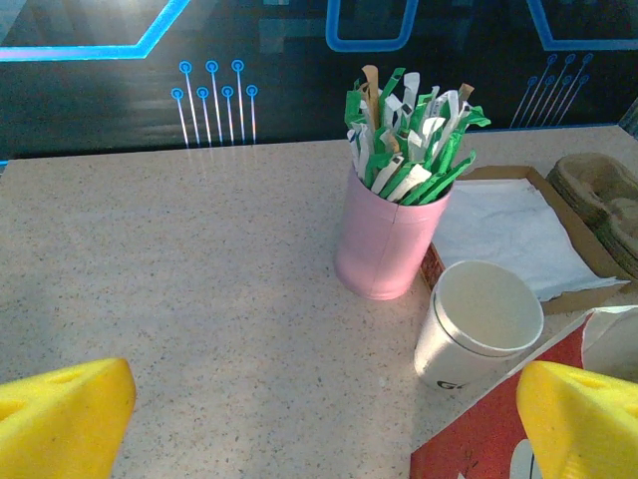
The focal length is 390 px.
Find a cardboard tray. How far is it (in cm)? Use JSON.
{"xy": [592, 251], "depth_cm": 48.2}
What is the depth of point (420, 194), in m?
0.331
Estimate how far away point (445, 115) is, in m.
0.359
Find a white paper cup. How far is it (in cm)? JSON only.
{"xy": [483, 318], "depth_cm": 37.5}
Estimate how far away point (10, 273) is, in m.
0.447
